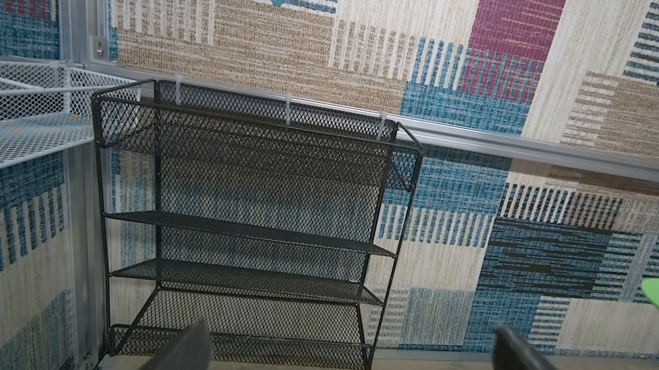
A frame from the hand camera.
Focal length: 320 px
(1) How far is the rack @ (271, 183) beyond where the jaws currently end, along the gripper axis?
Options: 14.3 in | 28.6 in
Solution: 14.3 in
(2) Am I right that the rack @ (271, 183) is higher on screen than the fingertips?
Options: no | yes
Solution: yes
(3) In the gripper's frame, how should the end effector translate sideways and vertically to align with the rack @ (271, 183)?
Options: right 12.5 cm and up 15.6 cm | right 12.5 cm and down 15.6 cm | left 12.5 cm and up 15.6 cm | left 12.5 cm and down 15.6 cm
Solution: left 12.5 cm and down 15.6 cm
